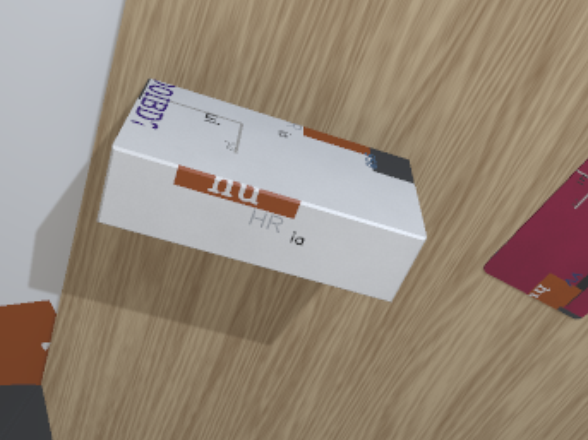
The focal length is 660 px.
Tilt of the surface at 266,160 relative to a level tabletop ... 90 degrees
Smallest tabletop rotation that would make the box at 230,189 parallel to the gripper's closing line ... 21 degrees
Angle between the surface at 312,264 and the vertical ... 90 degrees
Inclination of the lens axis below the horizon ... 55 degrees
